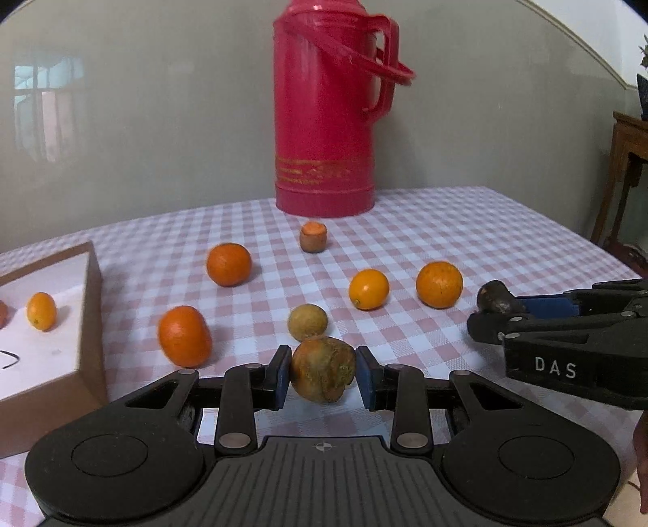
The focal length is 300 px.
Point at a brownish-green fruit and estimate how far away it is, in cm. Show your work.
Position in the image: (307, 321)
Edges: (288, 327), (326, 315)
Apparent size = √((326 − 288)² + (327 − 315)²) = 40 px
Real size ≈ 2.7 cm
Depth = focal length × real size / apparent size = 300 × 2.7 / 40 = 20.2 cm
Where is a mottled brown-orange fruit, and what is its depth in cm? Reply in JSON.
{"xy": [322, 367], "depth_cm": 13.3}
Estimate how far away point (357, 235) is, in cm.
35.9
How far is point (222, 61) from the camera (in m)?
0.378
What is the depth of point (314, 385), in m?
0.132
